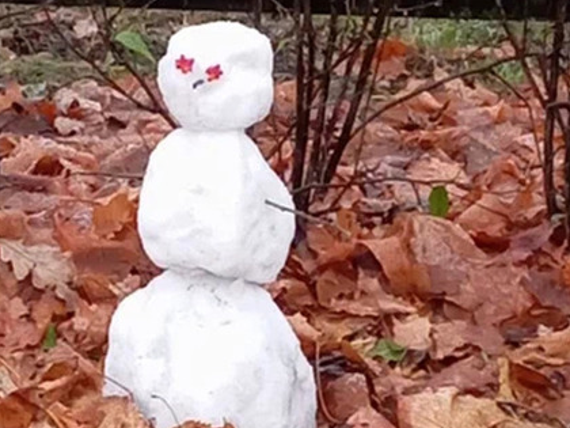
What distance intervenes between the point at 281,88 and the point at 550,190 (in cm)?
124

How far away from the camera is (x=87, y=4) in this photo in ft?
15.0

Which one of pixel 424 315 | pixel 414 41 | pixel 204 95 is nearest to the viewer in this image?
pixel 204 95

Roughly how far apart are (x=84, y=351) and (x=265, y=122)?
1269 mm

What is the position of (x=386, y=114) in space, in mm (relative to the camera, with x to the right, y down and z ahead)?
(241, -237, 4657)

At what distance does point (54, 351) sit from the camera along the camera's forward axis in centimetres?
321

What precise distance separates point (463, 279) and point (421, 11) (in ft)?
4.21

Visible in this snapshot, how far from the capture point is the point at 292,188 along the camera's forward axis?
3629 mm

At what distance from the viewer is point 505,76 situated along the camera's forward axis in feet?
16.3

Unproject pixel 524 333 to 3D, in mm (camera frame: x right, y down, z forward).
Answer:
(413, 206, 3363)

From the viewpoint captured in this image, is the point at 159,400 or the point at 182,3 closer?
the point at 159,400

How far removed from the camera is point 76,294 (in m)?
3.40

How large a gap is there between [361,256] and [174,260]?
823mm

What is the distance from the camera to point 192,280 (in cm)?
284

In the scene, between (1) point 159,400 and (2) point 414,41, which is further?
(2) point 414,41

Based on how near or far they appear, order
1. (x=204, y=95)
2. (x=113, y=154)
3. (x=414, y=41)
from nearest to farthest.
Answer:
(x=204, y=95), (x=113, y=154), (x=414, y=41)

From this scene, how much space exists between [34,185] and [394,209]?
0.74 m

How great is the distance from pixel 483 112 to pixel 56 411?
6.49 feet

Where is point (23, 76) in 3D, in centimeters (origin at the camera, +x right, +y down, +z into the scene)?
(-68, -36, 501)

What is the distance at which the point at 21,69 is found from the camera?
5.06 metres

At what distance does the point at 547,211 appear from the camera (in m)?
3.77

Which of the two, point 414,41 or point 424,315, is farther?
point 414,41

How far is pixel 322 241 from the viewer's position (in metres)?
3.59
